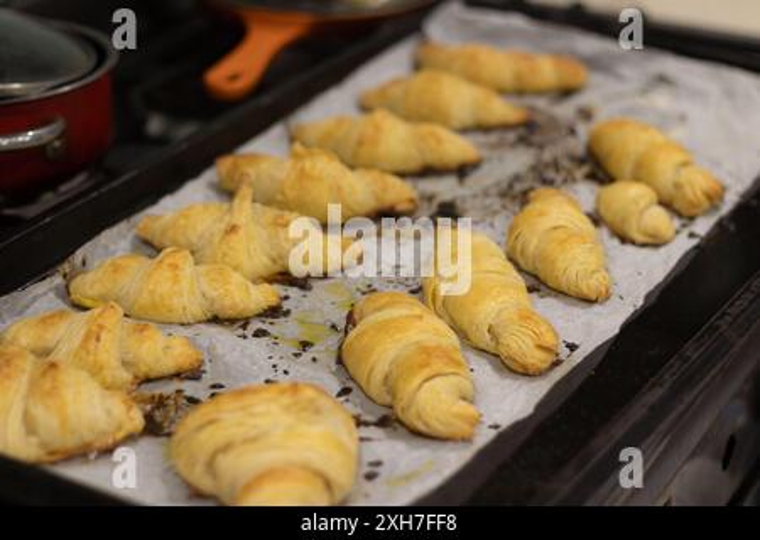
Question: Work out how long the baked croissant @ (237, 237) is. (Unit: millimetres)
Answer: 116 mm

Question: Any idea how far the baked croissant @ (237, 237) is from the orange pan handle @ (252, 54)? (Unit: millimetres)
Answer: 219 mm

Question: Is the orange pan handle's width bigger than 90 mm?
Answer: No

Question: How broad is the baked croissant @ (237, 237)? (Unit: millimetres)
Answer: 48 mm

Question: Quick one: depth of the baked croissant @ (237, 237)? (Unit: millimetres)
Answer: 949 mm

